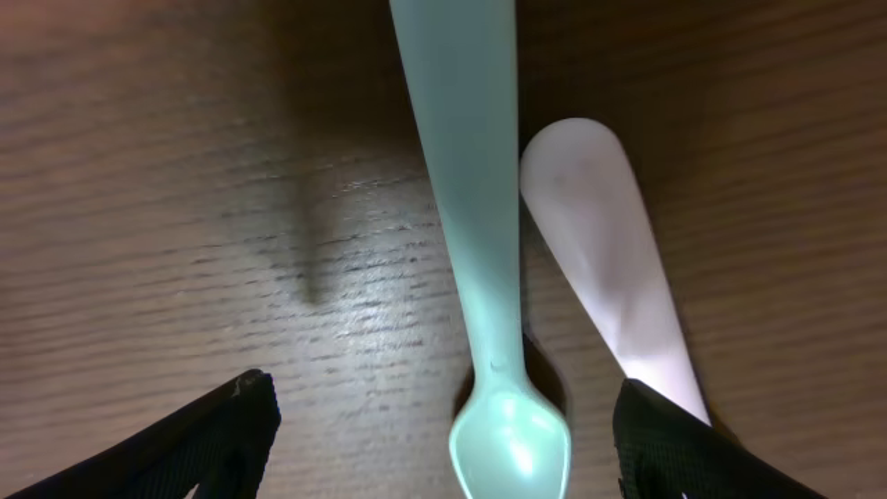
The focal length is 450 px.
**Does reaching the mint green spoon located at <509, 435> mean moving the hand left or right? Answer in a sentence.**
The side of the gripper that the mint green spoon located at <509, 435> is on is the right.

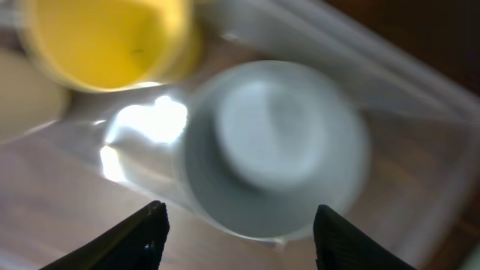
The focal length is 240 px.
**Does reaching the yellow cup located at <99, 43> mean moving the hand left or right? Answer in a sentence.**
The side of the gripper that the yellow cup located at <99, 43> is on is the left.

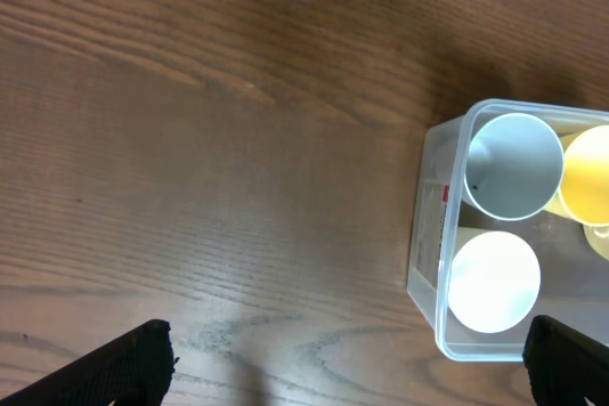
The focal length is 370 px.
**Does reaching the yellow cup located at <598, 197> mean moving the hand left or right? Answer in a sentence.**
The side of the gripper that the yellow cup located at <598, 197> is on is the right.

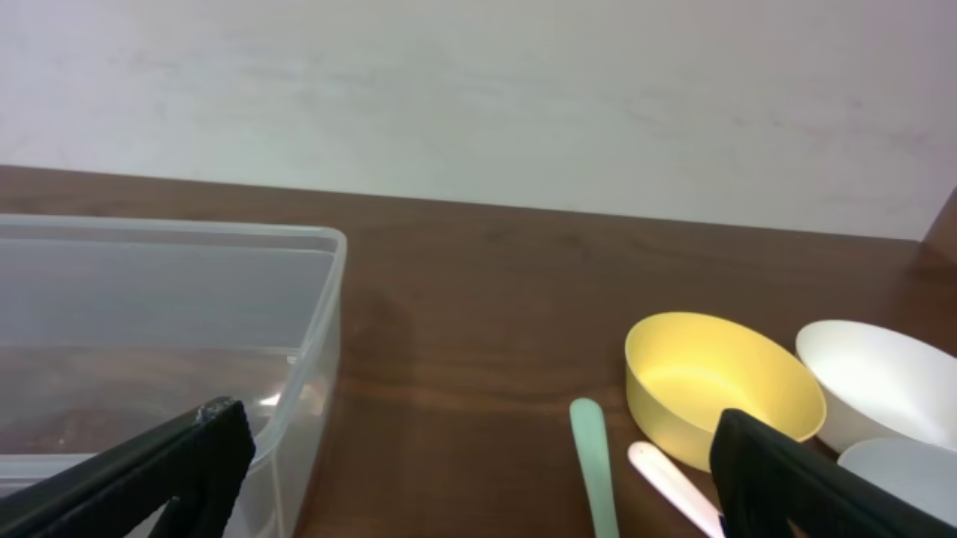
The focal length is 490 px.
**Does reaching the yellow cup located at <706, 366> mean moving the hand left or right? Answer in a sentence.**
The side of the gripper that the yellow cup located at <706, 366> is on is the right.

